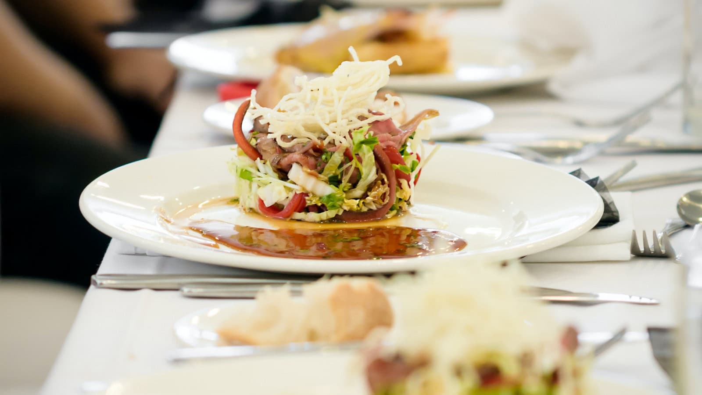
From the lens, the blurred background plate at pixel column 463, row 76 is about 930 millimetres away.
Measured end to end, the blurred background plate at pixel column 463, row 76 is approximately 308 millimetres.
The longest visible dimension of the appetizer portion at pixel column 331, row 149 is 98 millimetres.
